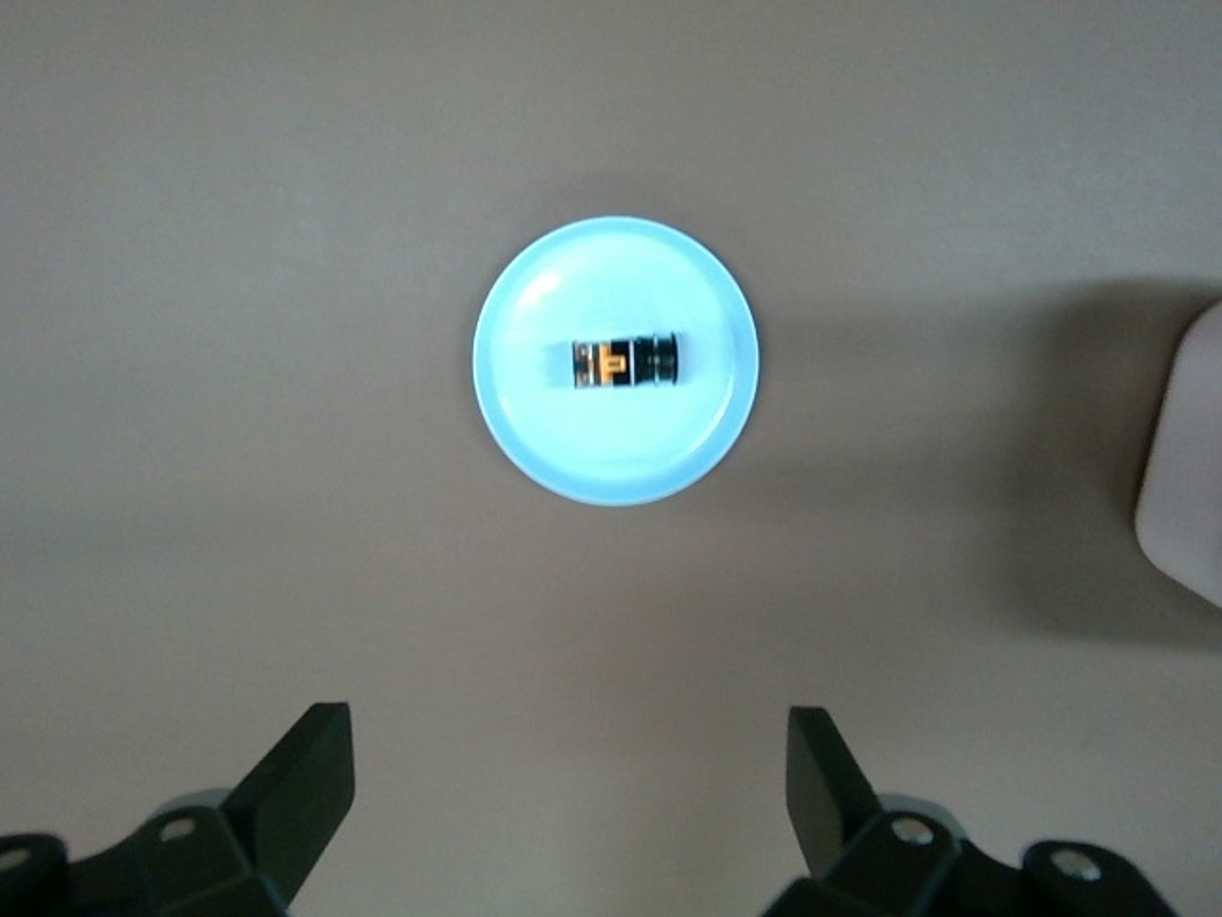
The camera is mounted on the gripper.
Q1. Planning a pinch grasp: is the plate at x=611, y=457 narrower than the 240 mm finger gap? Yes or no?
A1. Yes

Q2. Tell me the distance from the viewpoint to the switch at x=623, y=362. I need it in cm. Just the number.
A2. 46.0

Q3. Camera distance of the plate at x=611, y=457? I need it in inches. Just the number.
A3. 20.0

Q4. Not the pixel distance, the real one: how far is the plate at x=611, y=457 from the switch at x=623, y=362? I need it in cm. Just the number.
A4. 7.5

